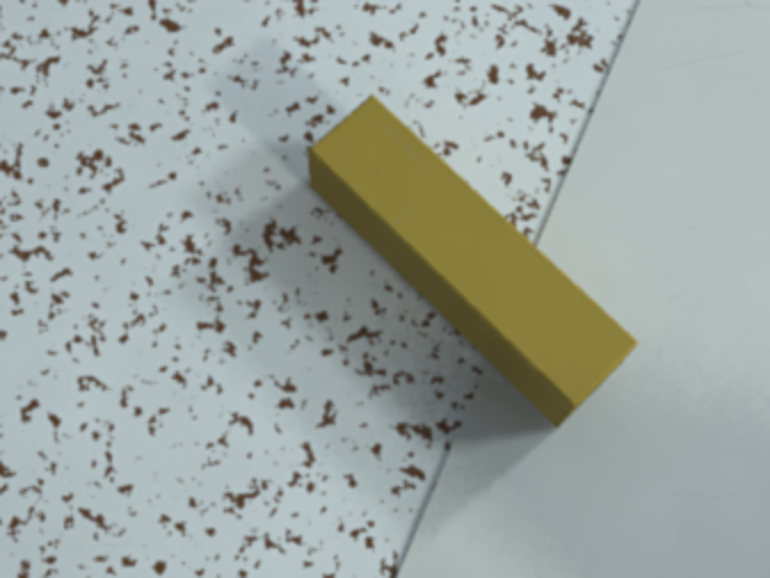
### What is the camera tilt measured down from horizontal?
72 deg.

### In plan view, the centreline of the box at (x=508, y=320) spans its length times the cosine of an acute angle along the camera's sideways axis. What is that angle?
46 deg.

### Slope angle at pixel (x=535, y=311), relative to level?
0 deg.

